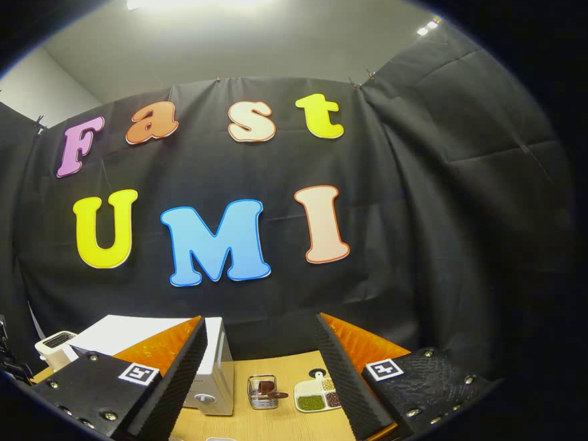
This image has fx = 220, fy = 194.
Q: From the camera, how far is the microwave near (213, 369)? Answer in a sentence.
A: Its depth is about 11.4 inches.
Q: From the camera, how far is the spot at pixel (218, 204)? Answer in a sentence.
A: Its depth is about 26.1 inches.
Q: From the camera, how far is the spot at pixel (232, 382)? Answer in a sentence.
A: Its depth is about 16.5 inches.
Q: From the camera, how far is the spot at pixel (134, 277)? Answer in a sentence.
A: Its depth is about 21.3 inches.
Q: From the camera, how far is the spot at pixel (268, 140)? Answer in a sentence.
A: Its depth is about 29.3 inches.
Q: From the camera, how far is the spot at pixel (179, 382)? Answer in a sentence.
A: Its depth is about 2.4 inches.
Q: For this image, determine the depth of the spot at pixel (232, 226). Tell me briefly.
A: Approximately 26.2 inches.
